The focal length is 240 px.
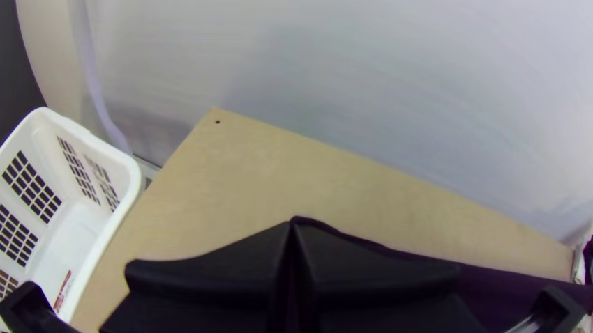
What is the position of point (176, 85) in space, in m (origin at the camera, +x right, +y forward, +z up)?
(-0.231, 0.406, 0.158)

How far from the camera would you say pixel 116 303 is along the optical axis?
155 millimetres

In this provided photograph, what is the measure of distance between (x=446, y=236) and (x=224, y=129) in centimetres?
33.6

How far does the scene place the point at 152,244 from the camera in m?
0.20

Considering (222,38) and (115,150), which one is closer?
(115,150)

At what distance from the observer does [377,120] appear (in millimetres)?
364

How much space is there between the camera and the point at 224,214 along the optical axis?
0.24 metres

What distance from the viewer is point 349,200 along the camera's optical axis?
0.914ft

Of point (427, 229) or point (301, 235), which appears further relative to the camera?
point (427, 229)

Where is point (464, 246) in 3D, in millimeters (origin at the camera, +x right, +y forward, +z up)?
(235, 261, -111)

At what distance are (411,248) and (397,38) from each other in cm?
26.3

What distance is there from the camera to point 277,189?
0.894 ft

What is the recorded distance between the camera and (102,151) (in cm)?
26.1

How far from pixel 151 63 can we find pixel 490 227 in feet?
2.22

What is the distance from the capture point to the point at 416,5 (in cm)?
21.8

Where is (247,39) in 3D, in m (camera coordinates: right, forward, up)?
(-0.071, 0.314, 0.187)

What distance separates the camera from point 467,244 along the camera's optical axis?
263mm

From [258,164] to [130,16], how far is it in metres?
0.37

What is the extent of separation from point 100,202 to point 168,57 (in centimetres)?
35.2

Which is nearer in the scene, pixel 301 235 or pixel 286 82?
pixel 301 235

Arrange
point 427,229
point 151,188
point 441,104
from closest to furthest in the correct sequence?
1. point 151,188
2. point 427,229
3. point 441,104

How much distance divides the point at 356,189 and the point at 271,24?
24.8 centimetres

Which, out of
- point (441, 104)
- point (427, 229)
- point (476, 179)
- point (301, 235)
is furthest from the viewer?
point (476, 179)
